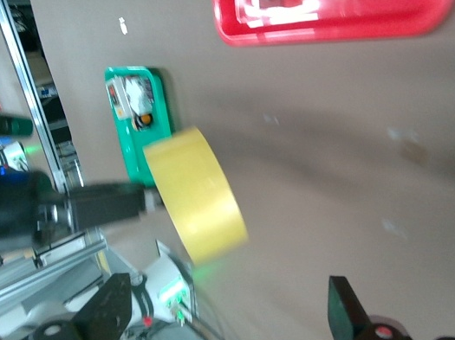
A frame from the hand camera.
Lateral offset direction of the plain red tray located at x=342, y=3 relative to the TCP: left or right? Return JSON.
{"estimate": "right"}

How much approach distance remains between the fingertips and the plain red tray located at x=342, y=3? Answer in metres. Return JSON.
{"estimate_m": 0.252}

